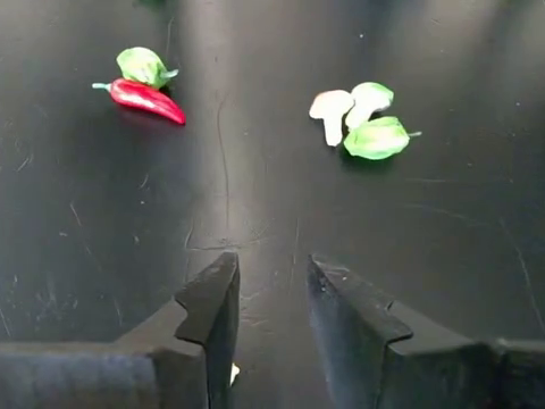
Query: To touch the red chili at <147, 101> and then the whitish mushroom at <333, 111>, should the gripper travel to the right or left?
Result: right
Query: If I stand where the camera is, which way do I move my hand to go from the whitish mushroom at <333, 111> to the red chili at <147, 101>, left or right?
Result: left
